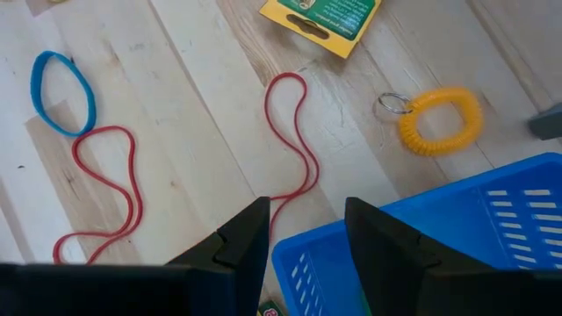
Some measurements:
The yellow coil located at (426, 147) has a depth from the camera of 0.19 m.
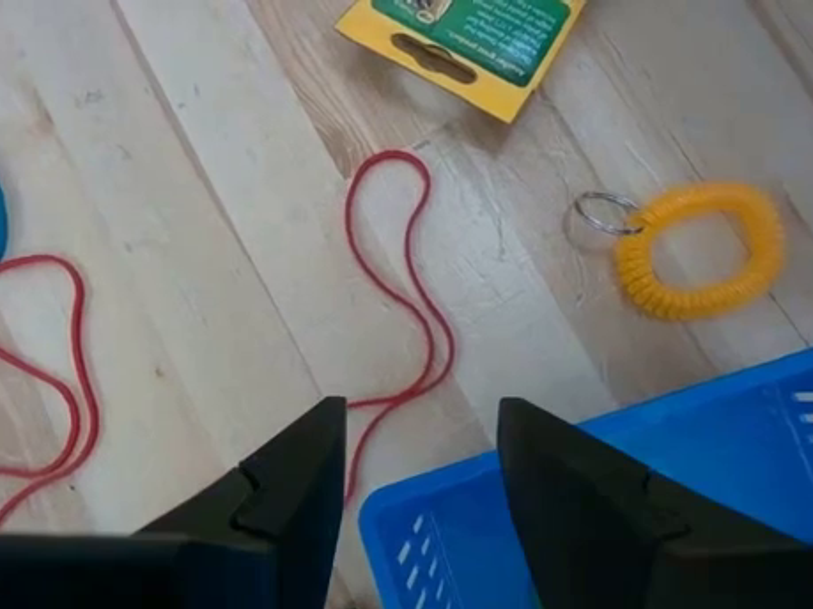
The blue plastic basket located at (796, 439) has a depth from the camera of 0.19 m.
